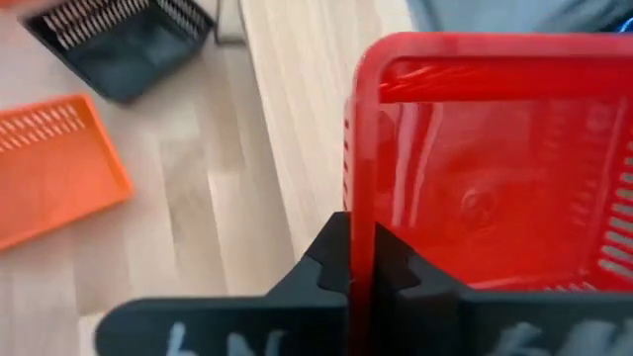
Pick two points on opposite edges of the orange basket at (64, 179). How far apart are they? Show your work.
Actual size ≈ 12.0 cm
Opposite edges: (22, 108), (68, 222)
Size in the image = √((68 − 22)² + (222 − 108)²) = 123 px
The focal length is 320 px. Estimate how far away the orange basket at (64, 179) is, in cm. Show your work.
Depth = focal length × actual size ÷ size in the image = 320 × 12.0 ÷ 123 = 31.2 cm
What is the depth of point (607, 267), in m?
0.160
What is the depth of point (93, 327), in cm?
31.3
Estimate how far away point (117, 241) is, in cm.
33.8
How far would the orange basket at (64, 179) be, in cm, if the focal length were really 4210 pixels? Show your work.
Depth = focal length × actual size ÷ size in the image = 4210 × 12.0 ÷ 123 = 410.7 cm
